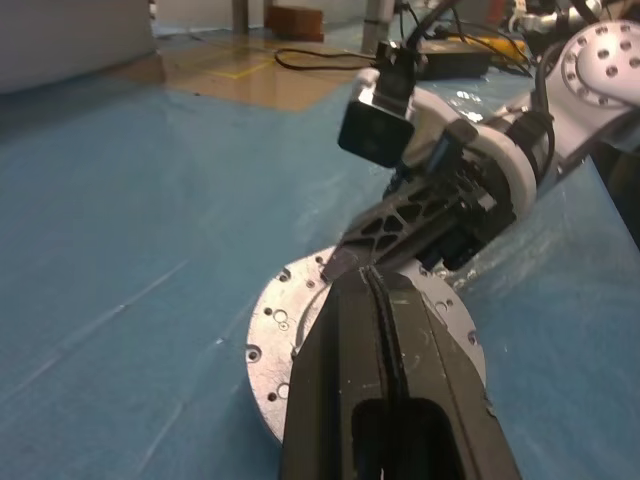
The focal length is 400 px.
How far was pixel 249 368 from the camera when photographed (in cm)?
15.5

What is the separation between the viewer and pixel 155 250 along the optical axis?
0.273 m

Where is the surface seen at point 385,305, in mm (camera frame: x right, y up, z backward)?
(12, -12, -76)

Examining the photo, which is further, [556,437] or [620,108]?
[620,108]

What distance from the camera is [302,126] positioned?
19.27 inches

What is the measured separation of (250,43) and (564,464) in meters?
0.988

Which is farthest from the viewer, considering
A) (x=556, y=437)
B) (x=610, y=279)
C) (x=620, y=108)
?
(x=610, y=279)

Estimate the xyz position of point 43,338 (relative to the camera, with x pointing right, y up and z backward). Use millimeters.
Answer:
(-149, -51, -207)

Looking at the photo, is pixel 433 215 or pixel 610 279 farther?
pixel 610 279

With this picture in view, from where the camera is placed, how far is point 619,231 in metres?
0.339

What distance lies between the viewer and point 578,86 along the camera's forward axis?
0.715 ft

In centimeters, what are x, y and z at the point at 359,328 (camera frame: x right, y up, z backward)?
(0.7, -1.5, -7.0)

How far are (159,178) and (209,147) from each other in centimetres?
8.1

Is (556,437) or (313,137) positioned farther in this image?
(313,137)

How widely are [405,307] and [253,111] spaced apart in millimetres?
497

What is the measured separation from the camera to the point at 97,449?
16.3cm

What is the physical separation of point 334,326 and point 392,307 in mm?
11

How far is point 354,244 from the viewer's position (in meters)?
0.172

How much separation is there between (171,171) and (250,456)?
28.2 cm

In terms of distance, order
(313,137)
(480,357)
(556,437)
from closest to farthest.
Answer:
(480,357), (556,437), (313,137)

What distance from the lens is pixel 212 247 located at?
0.917ft

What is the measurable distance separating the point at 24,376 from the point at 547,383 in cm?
26.7

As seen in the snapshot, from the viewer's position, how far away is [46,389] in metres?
0.184
